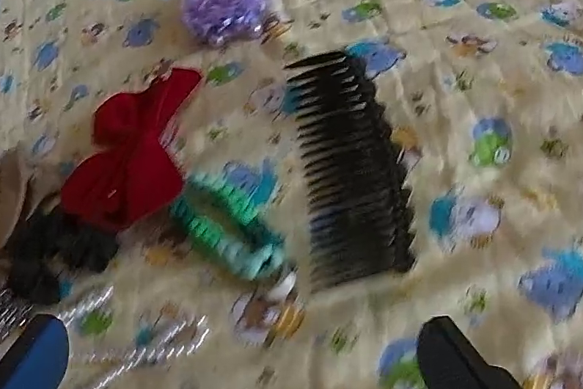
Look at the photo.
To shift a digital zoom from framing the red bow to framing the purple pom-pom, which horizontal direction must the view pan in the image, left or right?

right

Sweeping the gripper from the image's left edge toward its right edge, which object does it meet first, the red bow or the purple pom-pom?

the red bow

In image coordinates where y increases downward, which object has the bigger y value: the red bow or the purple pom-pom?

the red bow

